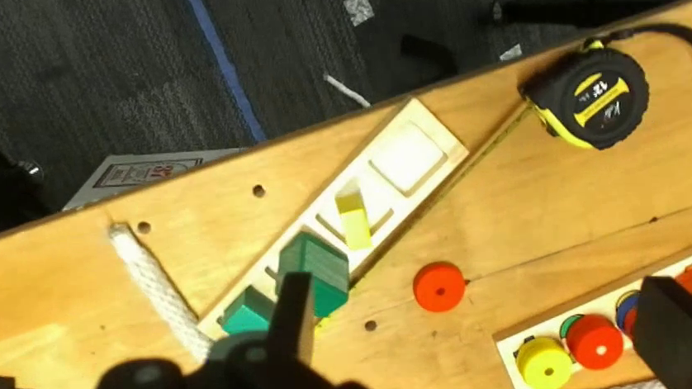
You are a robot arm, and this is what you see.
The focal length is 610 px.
In the frame, is the orange disc @ (x=439, y=277) to the right or to the left of the tape measure @ (x=590, y=95)? -> left
Looking at this image, is the orange disc @ (x=439, y=277) narrow enough for a gripper whose fingers open to 0.05 meters? True or false? -> true
In the photo, is the board @ (x=414, y=153) right or left of the tape measure @ (x=590, y=95)? -> left
If the orange disc @ (x=439, y=277) were slid to the tape measure @ (x=590, y=95), which way would it move in the image, down or up? -> up
The board @ (x=414, y=153) is the goal: which vertical direction on screen gets the orange disc @ (x=439, y=277) there? -> up
